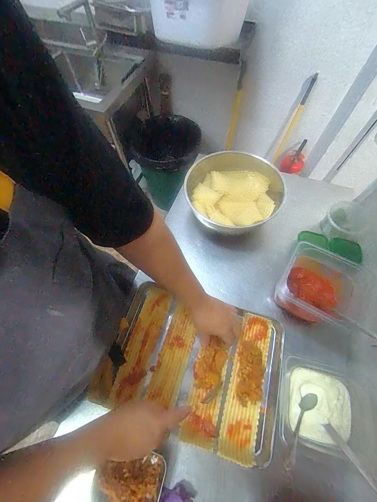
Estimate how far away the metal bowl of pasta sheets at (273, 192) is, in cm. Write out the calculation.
Opposite edges: (184, 191), (285, 191)
True span across the view ≈ 32.8 cm
Span in the image = 285 - 184 = 101 px
Focal length ≈ 210 px
Distance from the camera = focal length × true span / span in the image = 210 × 32.8 / 101 = 68.2 cm
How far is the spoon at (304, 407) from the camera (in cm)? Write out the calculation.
Opposite edges: (314, 393), (285, 469)
True span across the view ≈ 16.3 cm
Span in the image = √((314 - 285)² + (469 - 393)²) = 81 px
Distance from the camera = focal length × true span / span in the image = 210 × 16.3 / 81 = 42.3 cm
